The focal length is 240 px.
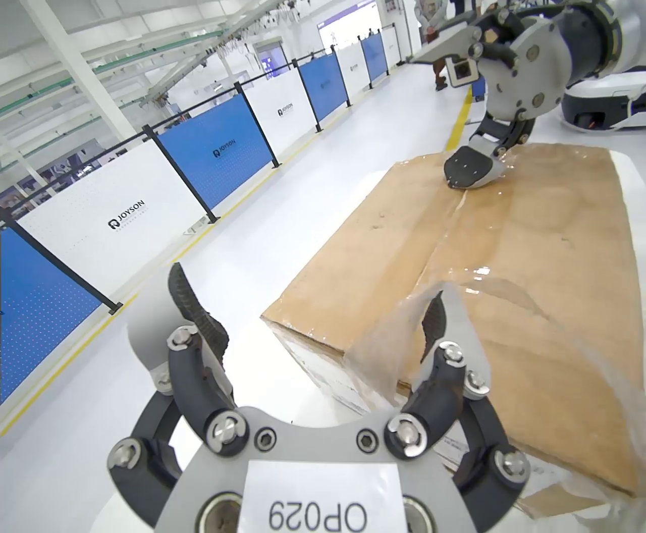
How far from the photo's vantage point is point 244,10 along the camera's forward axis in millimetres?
6116

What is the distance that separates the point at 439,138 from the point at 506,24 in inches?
104.52

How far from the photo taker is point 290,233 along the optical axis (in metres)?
2.050

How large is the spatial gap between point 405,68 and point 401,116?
4910 mm

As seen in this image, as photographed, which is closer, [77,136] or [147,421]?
[147,421]

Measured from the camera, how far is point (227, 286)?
1823 millimetres

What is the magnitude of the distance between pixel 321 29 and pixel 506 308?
888.3cm

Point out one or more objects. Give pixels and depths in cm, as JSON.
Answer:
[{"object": "box", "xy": [529, 282], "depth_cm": 14.5}]

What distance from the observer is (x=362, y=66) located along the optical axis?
512.9cm

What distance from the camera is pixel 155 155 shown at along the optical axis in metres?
2.432

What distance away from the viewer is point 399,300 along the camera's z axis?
0.174 meters

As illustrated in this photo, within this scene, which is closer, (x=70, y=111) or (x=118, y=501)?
(x=118, y=501)

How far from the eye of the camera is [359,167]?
252.8cm

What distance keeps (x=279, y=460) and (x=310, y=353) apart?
14.2 centimetres

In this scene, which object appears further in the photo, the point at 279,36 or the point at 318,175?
the point at 279,36

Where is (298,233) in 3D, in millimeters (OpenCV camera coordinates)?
(-127, -324, 2005)

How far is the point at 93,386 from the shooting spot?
1.517 m

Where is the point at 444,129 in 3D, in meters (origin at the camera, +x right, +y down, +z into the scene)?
(1.347, -1.475, 2.409)
